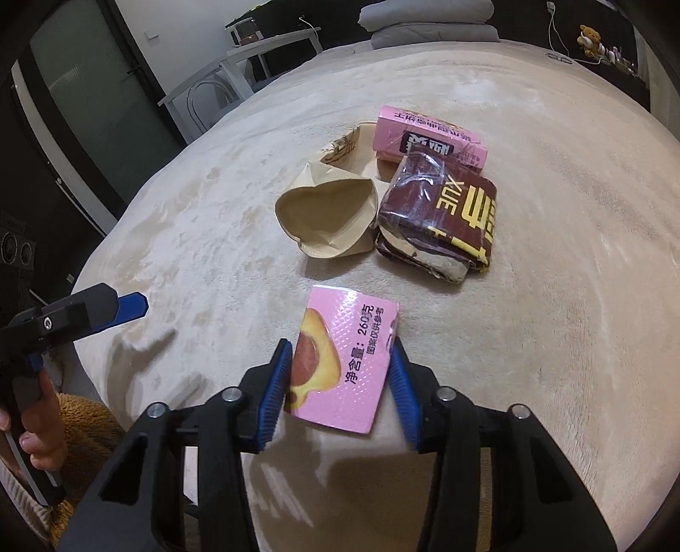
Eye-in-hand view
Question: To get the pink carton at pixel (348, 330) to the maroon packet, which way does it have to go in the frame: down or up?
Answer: up

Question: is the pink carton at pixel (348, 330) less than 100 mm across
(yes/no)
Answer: yes

